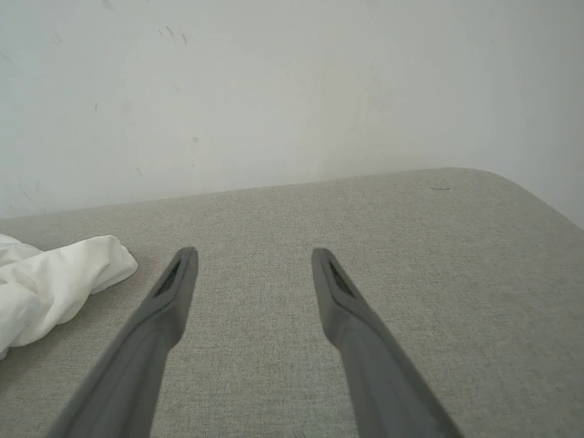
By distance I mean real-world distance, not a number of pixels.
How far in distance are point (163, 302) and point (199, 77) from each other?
450 millimetres

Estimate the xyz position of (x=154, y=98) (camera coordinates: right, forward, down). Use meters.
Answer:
(-0.219, 0.457, -0.194)

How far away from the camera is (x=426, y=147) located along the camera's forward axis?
53.5 cm

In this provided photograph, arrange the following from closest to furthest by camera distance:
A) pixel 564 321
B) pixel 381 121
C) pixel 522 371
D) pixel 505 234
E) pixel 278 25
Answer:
pixel 522 371
pixel 564 321
pixel 505 234
pixel 278 25
pixel 381 121

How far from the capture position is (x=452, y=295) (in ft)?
0.77

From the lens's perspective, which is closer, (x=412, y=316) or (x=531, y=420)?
(x=531, y=420)

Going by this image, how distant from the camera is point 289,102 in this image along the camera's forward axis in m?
0.47

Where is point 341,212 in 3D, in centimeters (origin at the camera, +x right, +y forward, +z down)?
(5.4, 34.1, -0.8)

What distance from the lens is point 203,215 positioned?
354mm

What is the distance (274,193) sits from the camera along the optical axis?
393 mm

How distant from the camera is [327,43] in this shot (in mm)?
430

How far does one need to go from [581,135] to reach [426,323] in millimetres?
552

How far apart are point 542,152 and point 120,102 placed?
0.72 meters

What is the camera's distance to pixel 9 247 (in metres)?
0.23

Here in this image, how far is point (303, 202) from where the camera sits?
1.209ft

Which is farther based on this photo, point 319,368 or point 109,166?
point 109,166

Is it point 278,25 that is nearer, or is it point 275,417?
point 275,417

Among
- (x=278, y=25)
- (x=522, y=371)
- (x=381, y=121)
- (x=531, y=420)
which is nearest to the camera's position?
(x=531, y=420)

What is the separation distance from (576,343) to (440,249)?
107 millimetres

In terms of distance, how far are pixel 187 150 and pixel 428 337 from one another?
457mm

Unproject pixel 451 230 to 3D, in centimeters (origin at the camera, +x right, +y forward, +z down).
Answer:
(15.2, 30.6, 1.1)

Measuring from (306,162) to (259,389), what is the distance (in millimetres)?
415

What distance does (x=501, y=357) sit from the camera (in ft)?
0.63
